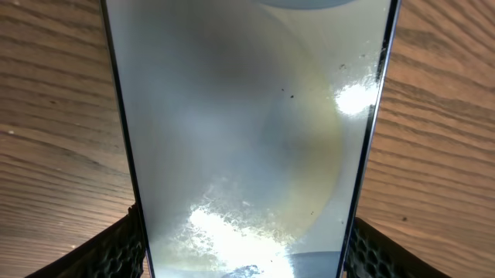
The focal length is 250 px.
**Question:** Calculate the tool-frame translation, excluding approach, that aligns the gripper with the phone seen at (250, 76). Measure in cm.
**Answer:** The offset is 0.2 cm to the right and 5.8 cm up.

